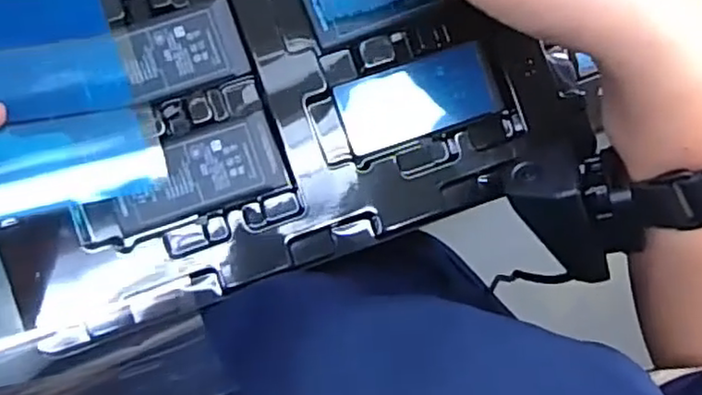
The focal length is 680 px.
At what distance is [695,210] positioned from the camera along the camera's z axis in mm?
268

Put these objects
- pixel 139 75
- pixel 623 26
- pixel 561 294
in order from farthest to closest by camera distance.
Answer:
pixel 561 294 → pixel 139 75 → pixel 623 26

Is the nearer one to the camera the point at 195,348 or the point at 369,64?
the point at 195,348

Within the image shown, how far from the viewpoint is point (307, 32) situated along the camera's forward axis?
31.7 cm

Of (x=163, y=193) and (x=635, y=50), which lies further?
(x=163, y=193)

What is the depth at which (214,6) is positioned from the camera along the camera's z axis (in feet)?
1.020

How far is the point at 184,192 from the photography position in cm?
30.5

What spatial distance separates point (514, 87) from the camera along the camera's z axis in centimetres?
32.4

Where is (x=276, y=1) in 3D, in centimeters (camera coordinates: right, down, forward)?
(-3.5, -9.2, 31.6)

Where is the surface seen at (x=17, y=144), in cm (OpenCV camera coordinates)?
(-13.2, -2.1, 26.7)

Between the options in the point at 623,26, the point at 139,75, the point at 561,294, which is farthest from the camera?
the point at 561,294

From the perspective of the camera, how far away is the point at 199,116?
30.8 centimetres

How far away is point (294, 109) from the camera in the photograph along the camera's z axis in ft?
1.022

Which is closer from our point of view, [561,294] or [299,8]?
[299,8]

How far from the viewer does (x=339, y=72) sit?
0.317 meters

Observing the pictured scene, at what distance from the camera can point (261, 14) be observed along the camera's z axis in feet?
1.027

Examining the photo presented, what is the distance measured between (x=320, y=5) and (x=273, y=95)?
4.8cm

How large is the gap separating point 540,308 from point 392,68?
0.221 meters

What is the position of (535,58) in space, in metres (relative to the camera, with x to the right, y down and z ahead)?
(0.087, -0.066, 0.321)

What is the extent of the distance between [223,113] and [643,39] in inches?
6.98

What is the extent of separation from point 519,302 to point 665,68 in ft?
0.820

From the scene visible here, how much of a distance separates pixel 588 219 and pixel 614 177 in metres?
0.020

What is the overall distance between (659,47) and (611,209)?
69 mm
